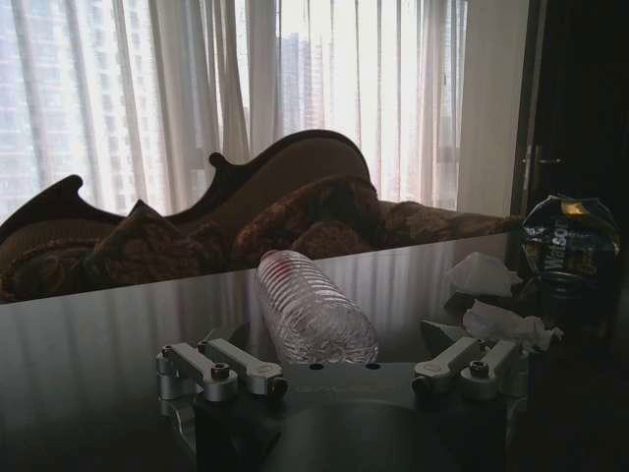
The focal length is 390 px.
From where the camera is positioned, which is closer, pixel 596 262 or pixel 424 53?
pixel 596 262

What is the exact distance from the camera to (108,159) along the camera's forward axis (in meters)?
1.995

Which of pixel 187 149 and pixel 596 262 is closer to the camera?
pixel 596 262

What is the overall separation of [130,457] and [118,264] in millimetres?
1148

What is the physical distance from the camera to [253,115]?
231.0 centimetres

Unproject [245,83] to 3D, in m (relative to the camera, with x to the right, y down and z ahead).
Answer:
(-0.411, -0.919, 2.251)

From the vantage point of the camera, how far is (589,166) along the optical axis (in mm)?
2132

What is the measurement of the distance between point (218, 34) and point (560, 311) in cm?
226.6

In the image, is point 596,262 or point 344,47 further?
point 344,47

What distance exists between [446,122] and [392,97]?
55.9 cm

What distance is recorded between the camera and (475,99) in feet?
7.595

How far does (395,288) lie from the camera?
0.461m

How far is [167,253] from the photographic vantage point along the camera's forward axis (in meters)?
1.292

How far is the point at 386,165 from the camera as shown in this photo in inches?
110.22

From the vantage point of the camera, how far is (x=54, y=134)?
1866mm

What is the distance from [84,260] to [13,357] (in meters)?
1.055

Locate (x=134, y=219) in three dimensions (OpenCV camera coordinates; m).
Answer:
(-0.622, -0.070, 1.319)

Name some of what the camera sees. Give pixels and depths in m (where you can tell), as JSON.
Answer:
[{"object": "can", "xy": [569, 241], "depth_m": 0.453}, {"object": "bottle", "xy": [313, 313]}]
